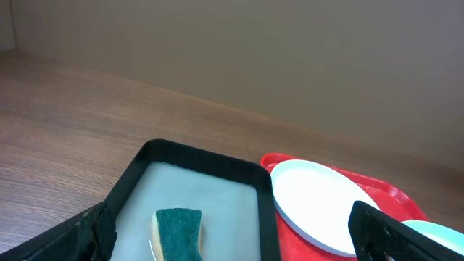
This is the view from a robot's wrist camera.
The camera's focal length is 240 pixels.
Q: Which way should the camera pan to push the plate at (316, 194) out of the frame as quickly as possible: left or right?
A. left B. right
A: A. left
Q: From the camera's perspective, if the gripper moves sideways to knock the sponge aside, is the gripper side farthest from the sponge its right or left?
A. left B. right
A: B. right
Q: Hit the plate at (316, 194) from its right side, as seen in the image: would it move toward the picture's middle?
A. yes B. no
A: A. yes
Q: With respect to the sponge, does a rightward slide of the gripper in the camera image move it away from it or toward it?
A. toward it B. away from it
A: B. away from it
